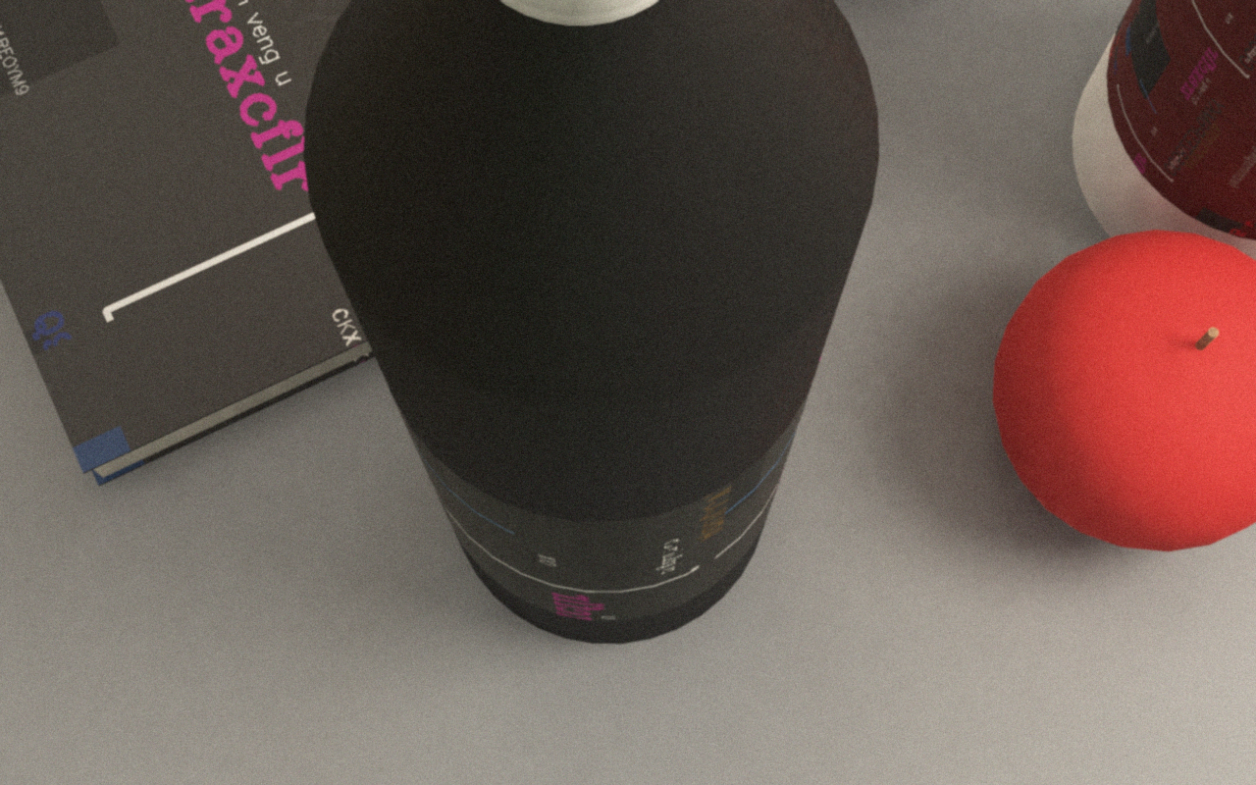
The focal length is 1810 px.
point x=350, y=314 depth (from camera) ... 497 millimetres
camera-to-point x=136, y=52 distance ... 519 millimetres
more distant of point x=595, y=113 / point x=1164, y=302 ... point x=1164, y=302
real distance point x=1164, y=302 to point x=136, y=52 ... 293 millimetres
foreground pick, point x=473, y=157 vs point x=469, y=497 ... point x=473, y=157
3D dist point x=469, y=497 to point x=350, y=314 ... 155 millimetres
